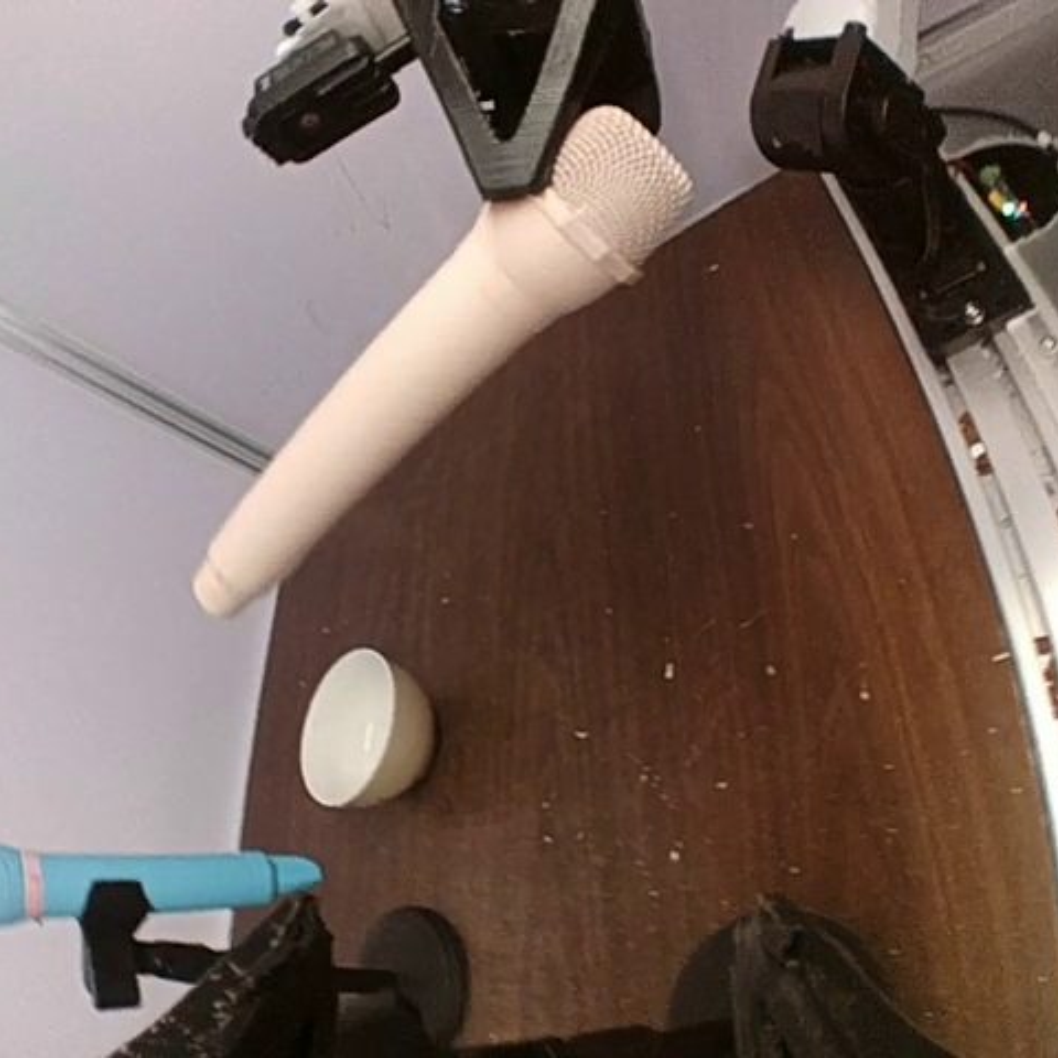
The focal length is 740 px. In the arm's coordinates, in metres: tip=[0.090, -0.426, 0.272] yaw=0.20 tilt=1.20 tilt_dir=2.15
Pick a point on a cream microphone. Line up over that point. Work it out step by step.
Cream microphone: pixel (538, 254)
Going straight down, the gripper lands at: (958, 941)
Gap right in the image ≈ 0.004 m
Gap up in the image ≈ 0.158 m
Image right, in the arm's axes = (cos(yaw), sin(yaw)) = (cos(0.20), sin(0.20)) = (0.980, 0.199)
Image up, in the arm's axes = (-sin(yaw), cos(yaw)) = (-0.199, 0.980)
Move = gap right × image right + gap up × image up = 0.004 × (0.980, 0.199) + 0.158 × (-0.199, 0.980) = (-0.028, 0.156) m
New position = tip + move = (0.090, -0.426) + (-0.028, 0.156) = (0.062, -0.270) m
Distance to move = √((-0.028)² + 0.156²) = 0.158 m
Lined up to begin with (within 0.02 m)? 0.158 ≥ 0.02, so no
